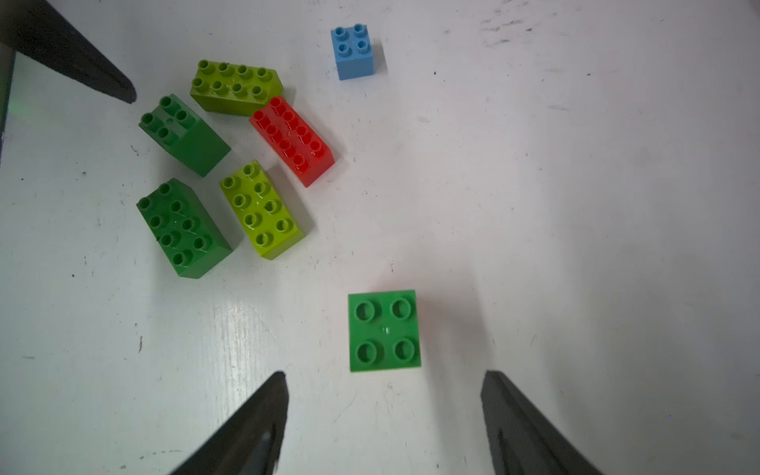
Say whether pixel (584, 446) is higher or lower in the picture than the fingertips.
lower
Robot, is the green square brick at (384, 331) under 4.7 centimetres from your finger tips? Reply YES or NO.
YES
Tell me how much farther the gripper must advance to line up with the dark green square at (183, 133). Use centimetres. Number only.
13.4
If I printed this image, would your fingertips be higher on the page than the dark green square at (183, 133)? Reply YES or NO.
NO
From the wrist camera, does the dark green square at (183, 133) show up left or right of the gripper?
left
